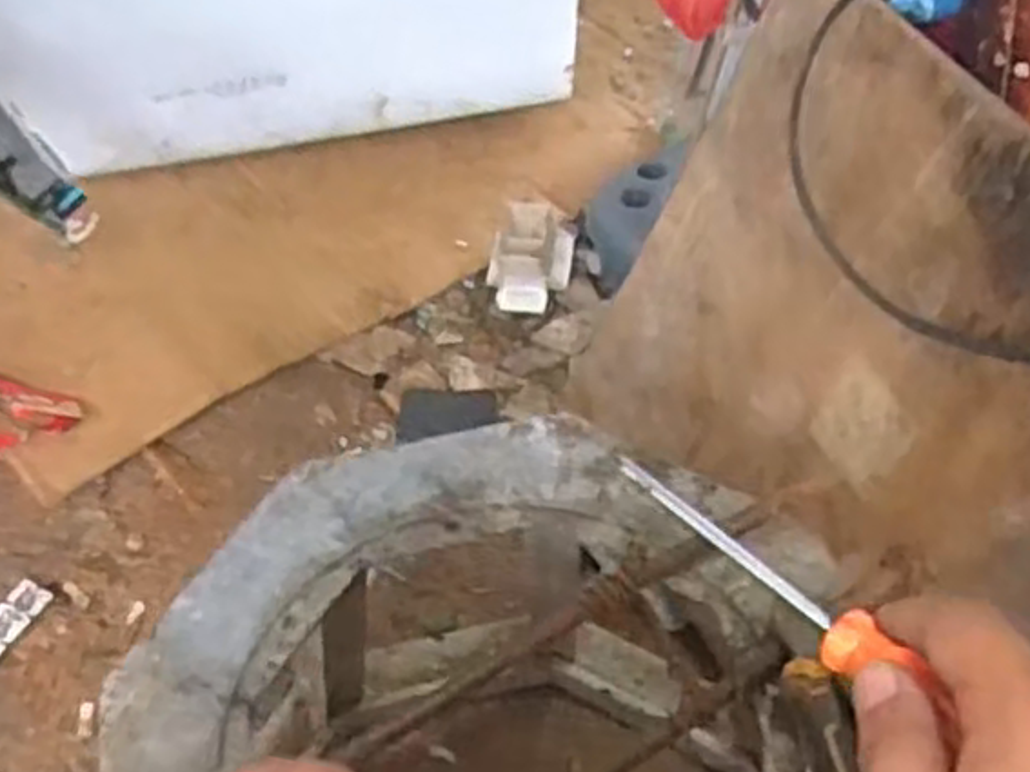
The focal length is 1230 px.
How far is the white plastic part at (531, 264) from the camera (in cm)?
133.8
